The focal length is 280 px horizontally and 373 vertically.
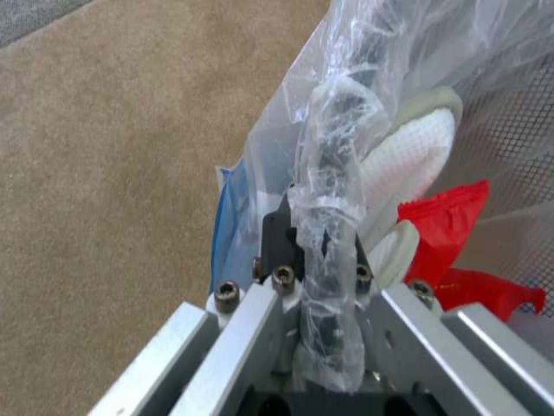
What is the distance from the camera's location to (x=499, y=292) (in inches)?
7.69

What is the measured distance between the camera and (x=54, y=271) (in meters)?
0.364

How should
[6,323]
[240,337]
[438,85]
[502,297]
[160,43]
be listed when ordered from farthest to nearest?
1. [160,43]
2. [6,323]
3. [502,297]
4. [438,85]
5. [240,337]

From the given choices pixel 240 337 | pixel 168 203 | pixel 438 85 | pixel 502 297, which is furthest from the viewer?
pixel 168 203

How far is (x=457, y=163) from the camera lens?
0.682 ft

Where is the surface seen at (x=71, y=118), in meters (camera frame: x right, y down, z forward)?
(-0.335, -0.113, 0.452)

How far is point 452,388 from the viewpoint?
63mm

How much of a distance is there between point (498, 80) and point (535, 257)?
95mm

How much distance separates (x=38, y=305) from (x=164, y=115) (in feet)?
0.964

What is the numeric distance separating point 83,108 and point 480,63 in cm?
54.1

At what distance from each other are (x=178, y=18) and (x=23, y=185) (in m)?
0.402

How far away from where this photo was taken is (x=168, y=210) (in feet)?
1.471

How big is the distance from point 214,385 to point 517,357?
73mm

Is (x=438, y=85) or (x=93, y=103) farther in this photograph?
(x=93, y=103)

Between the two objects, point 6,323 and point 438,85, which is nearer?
point 438,85

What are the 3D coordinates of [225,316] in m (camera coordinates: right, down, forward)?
(-0.017, 0.026, 0.093)

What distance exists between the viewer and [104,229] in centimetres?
40.5

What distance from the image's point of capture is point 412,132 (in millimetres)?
149

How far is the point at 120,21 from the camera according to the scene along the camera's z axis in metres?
0.565

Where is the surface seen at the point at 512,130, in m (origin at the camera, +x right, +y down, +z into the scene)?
(0.155, -0.040, 0.183)

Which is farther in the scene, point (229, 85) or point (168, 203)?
point (229, 85)

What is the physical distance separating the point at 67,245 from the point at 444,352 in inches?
17.90

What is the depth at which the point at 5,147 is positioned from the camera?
0.401 meters
